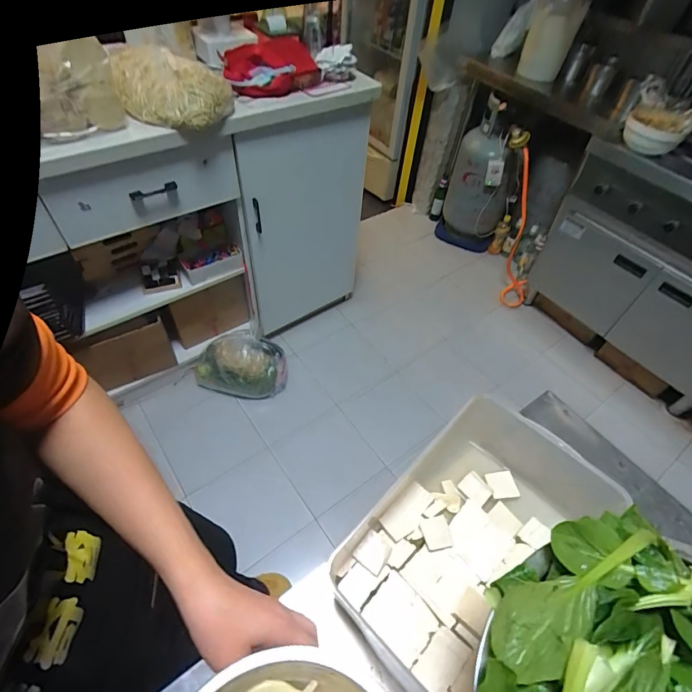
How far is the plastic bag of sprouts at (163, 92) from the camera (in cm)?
95.0
